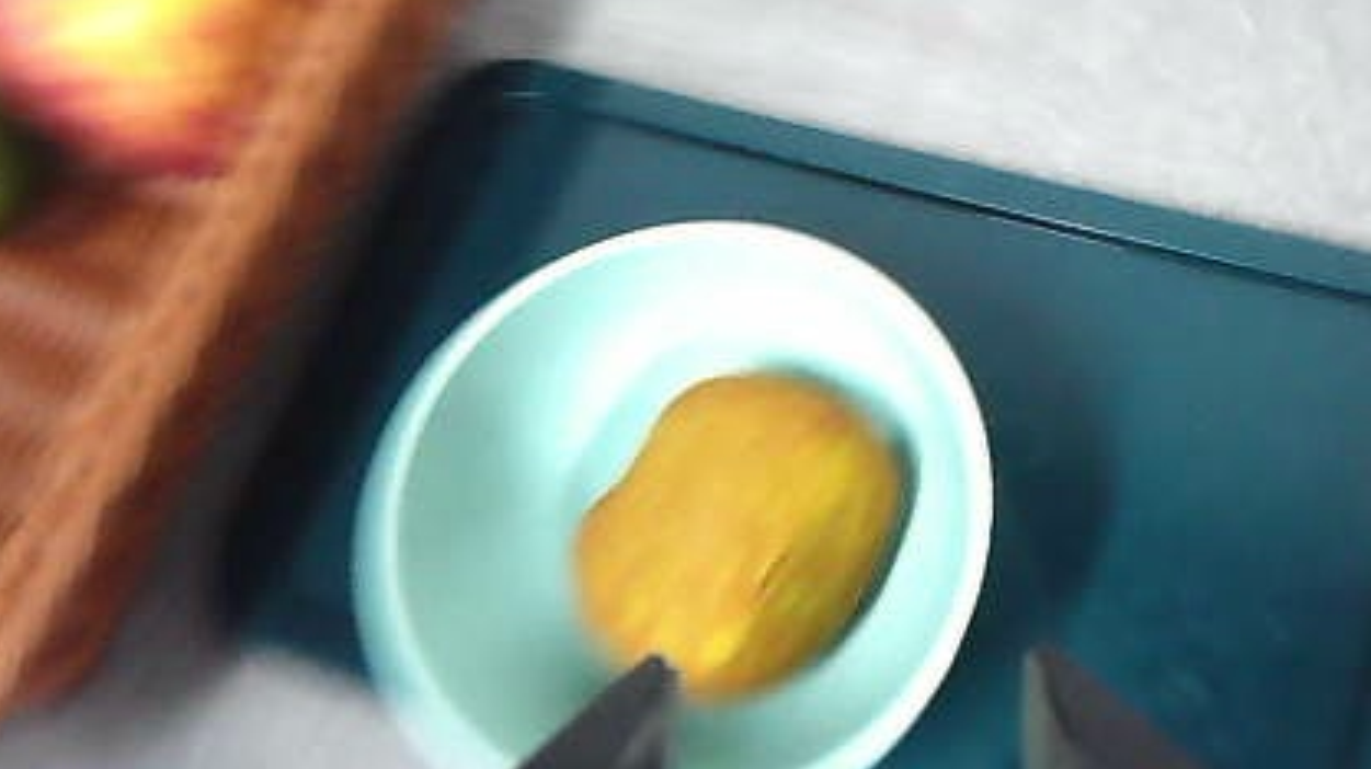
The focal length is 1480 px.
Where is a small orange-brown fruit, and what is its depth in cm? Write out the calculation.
Pixel: (741, 530)
Edges: (636, 457), (850, 621)
Size in the image = √((850 − 636)² + (621 − 457)²) = 270 px
Actual size ≈ 5.4 cm
Depth = focal length × actual size ÷ size in the image = 1480 × 5.4 ÷ 270 = 29.6 cm
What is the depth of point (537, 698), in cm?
29.2
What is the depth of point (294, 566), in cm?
34.8
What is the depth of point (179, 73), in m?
0.33
